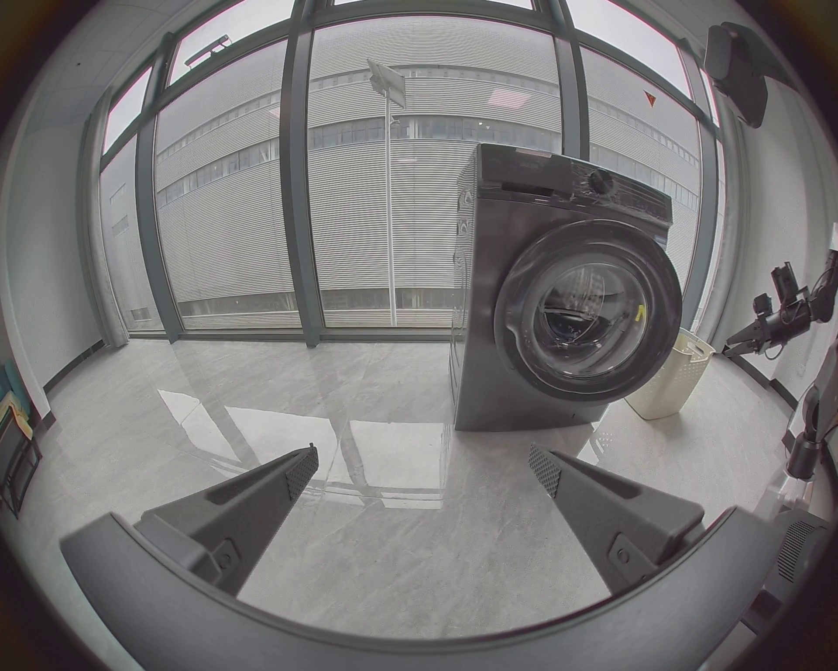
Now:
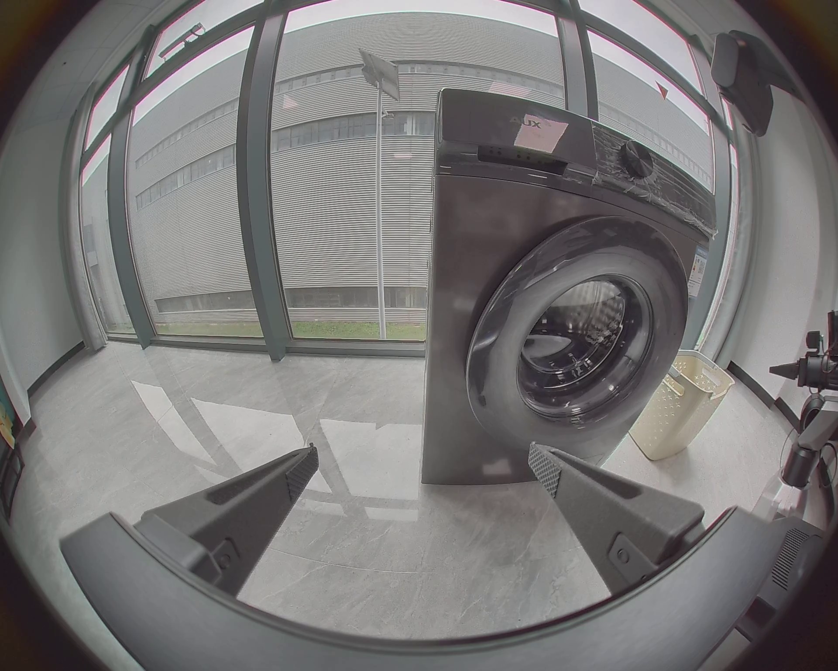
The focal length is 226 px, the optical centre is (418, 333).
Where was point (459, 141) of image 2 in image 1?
[490, 180]
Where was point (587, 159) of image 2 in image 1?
[566, 185]
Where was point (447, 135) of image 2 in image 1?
[484, 176]
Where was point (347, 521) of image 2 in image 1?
[396, 463]
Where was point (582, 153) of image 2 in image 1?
[563, 182]
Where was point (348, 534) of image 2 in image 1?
[398, 474]
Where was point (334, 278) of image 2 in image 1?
[366, 272]
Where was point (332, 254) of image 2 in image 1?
[365, 252]
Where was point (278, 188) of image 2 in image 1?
[316, 194]
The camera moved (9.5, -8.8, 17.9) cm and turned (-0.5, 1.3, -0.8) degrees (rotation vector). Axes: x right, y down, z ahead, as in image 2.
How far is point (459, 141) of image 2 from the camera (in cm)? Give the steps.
Match in image 1: (490, 180)
Lens distortion: too large to triangulate
Estimated depth ≈ 21.3 cm
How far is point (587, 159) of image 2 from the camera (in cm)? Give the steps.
Match in image 1: (566, 185)
Lens distortion: too large to triangulate
Estimated depth ≈ 20.6 cm
